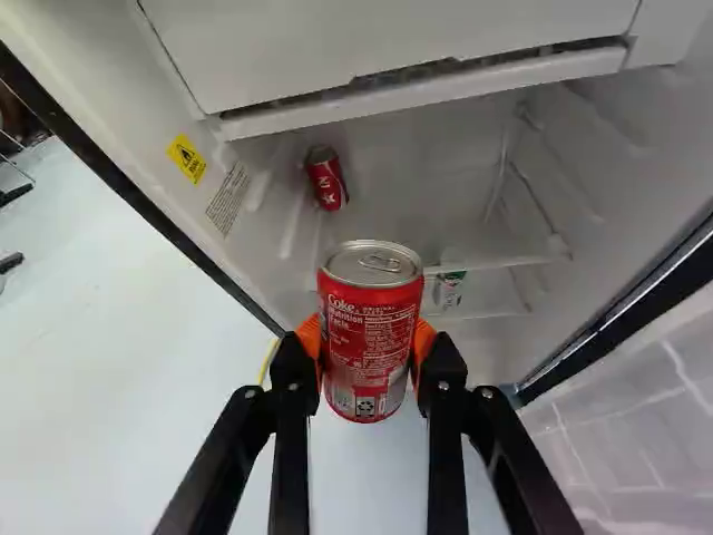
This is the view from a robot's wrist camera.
- which nearer the yellow sticker near column 185, row 157 or the surface at column 520, row 20: surface at column 520, row 20
- the surface at column 630, row 249 z-depth (centimeters): 27.2
- dist the yellow sticker near column 185, row 157 to the surface at column 279, row 15 (centimeters): 12.2
